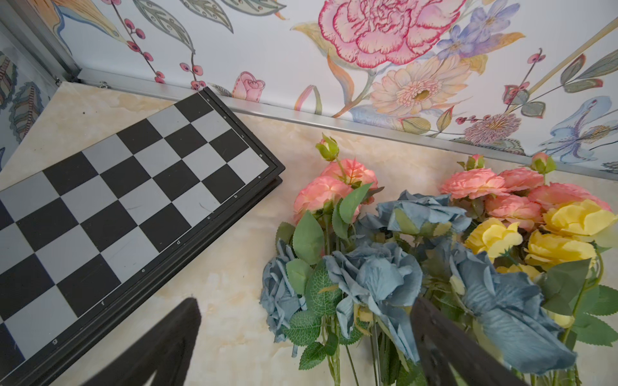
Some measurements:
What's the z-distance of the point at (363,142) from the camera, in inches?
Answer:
14.4 in
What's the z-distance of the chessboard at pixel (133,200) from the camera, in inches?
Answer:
8.8 in
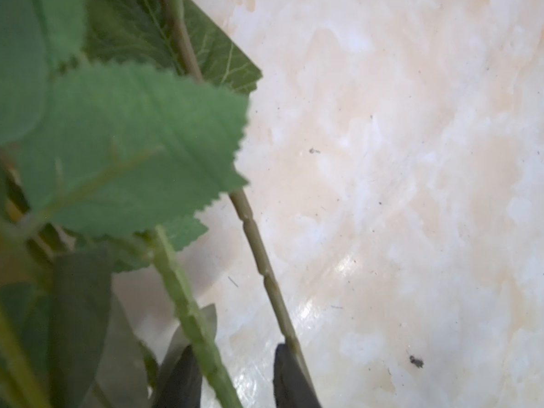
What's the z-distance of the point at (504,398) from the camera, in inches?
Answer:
7.9 in
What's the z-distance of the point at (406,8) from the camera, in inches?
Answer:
6.3 in
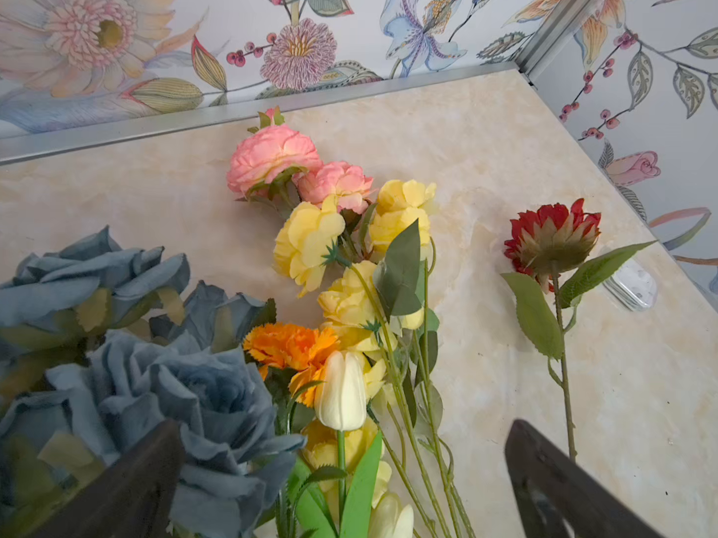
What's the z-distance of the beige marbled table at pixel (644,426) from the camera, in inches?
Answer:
14.0 in
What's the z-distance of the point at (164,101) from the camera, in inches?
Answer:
12.3 in
